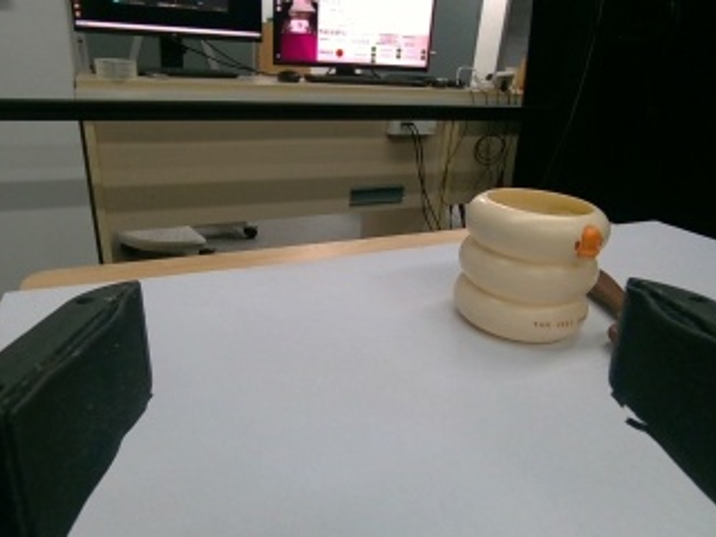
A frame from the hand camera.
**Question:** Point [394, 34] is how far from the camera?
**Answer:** About 1.83 meters.

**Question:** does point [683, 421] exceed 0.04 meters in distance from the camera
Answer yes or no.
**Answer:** yes

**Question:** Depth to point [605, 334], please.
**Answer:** 0.40 meters from the camera.

